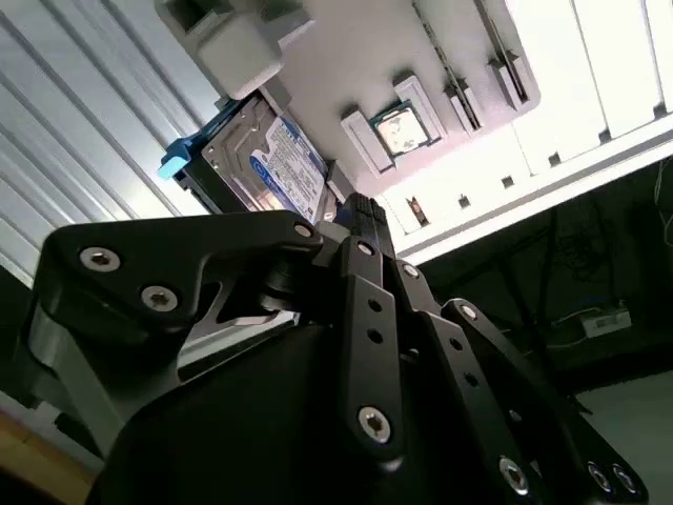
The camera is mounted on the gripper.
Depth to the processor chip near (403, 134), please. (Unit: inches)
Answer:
approximately 12.7 in
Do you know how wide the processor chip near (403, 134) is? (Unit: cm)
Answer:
approximately 3.1 cm
